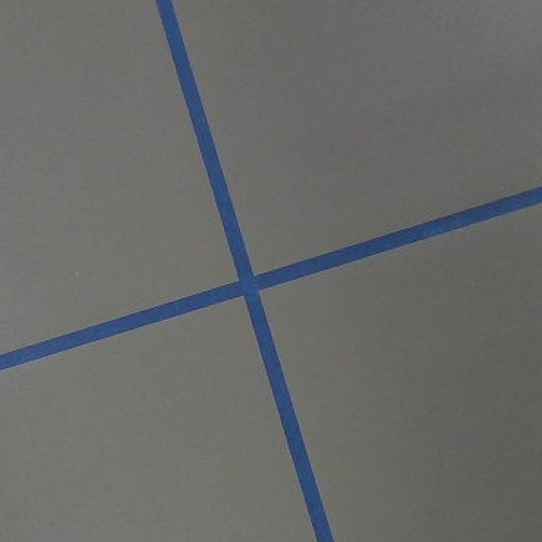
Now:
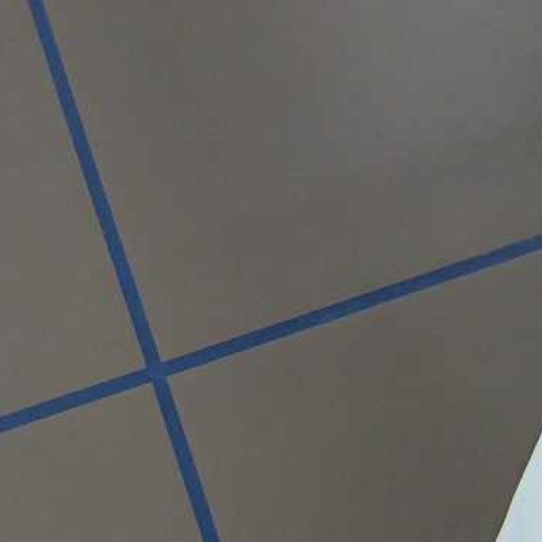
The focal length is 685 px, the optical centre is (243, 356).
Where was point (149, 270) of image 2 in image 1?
[244, 180]
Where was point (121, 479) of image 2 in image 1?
[212, 391]
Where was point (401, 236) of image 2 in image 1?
[513, 147]
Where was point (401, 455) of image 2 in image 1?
[499, 379]
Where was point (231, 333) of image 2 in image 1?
[327, 248]
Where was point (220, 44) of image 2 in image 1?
out of view
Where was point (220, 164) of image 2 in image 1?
[320, 67]
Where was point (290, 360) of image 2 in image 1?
[387, 277]
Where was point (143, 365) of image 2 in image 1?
[236, 279]
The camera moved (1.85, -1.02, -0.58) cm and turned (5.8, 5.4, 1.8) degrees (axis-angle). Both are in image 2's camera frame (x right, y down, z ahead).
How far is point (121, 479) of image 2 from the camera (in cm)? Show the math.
Same point in image 1: (212, 391)
Lens distortion: small
Without the rotation = (212, 391) rotated by (-5.8, -5.4, -1.8) degrees = (148, 464)
Shift in x = 148 - 121 = 27 px
Pixels from centre = 148 - 243 = -95 px
Depth = (focal length * move right - pixels from centre * move ahead) / shift = (685 * 1.85 - (-95) * (-0.58)) / 27 = (1267.25 - 55.1) / 27 = 1212.15 / 27 = 44.9 cm
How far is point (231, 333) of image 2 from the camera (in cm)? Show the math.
Same point in image 1: (327, 248)
Lens distortion: small
Without the rotation = (327, 248) rotated by (-5.8, -5.4, -1.8) degrees = (259, 317)
Shift in x = 259 - 231 = 28 px
Pixels from centre = 259 - 243 = 16 px
Depth = (focal length * move right - pixels from centre * move ahead) / shift = (685 * 1.85 - 16 * (-0.58)) / 28 = (1267.25 - (-9.28)) / 28 = 1276.53 / 28 = 45.6 cm
